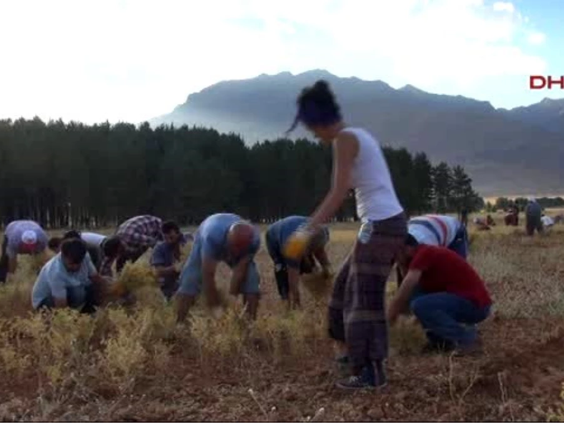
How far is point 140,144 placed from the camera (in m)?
50.0

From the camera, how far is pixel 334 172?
12.6ft

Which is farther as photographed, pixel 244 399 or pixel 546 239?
pixel 546 239

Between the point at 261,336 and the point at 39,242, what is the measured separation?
188 inches

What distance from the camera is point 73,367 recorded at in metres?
4.76

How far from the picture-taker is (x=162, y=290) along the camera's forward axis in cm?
775

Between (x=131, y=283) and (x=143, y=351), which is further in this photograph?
(x=131, y=283)

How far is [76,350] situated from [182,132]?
5222 cm

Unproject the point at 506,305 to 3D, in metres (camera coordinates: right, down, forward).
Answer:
(2.02, 0.85, 6.80)

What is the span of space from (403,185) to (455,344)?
5505 centimetres

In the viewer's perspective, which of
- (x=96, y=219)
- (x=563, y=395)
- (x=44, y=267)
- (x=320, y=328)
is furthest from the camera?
(x=96, y=219)

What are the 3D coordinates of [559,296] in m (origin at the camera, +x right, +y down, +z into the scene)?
(2.57, 0.78, 6.98)

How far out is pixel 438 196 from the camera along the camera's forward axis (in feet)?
229

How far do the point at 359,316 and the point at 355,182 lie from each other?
698mm

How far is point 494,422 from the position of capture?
338 cm

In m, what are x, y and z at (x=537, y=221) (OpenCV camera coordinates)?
(7.03, 0.28, 20.75)

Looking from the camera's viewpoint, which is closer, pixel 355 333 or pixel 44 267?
pixel 355 333

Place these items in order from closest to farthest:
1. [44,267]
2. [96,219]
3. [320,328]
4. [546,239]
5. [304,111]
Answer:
[304,111] < [320,328] < [44,267] < [546,239] < [96,219]

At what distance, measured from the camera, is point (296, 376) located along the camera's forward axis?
445 cm

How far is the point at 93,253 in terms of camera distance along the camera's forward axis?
8.05 metres

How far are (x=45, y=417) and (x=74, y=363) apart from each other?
4.17 feet

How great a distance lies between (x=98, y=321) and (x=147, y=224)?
2.28 metres

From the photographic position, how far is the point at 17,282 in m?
9.38
